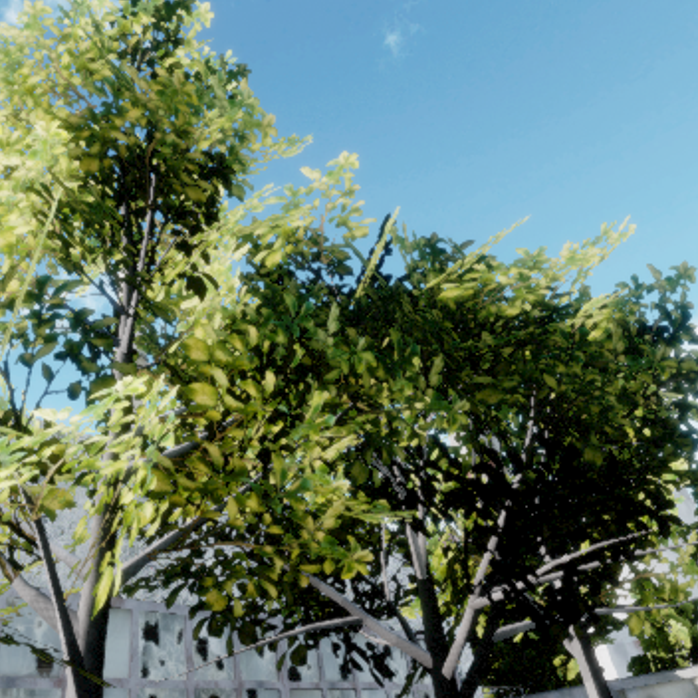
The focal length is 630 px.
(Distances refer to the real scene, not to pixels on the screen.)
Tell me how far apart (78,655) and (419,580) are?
4.94 metres

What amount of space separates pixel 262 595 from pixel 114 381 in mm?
2023

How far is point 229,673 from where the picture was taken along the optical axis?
26.2 meters

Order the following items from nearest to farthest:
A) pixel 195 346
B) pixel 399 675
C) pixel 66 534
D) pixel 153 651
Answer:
pixel 195 346 < pixel 66 534 < pixel 399 675 < pixel 153 651

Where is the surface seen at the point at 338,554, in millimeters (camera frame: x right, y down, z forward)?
(-106, 1291, 4373)

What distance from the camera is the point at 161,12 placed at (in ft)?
20.7

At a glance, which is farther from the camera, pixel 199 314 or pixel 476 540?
pixel 476 540

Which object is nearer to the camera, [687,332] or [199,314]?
[199,314]

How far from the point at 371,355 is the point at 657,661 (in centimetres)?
2981

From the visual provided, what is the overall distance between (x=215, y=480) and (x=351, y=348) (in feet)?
5.33

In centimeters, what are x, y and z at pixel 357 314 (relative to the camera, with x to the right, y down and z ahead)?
(5, -37, 608)

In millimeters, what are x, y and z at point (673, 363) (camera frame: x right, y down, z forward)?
(3202, 76, 6947)

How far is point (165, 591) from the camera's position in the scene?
1240 centimetres

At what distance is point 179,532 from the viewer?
4.64 metres

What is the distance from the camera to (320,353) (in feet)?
15.0

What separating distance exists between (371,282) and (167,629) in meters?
20.4

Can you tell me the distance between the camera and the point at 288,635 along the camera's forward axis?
7.92 metres

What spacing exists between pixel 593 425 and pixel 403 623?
3562 mm

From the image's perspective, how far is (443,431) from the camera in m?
16.5

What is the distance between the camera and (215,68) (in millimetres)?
7029

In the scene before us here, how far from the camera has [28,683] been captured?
965 centimetres

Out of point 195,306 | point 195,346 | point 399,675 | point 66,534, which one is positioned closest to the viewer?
point 195,346
